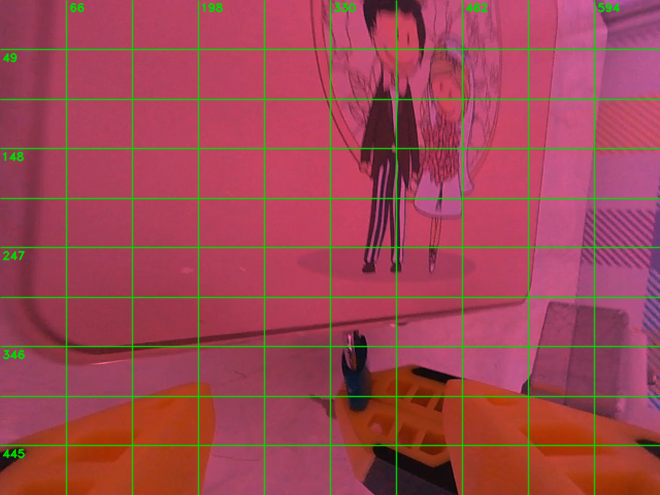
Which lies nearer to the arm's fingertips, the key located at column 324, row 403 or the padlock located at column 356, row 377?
the padlock
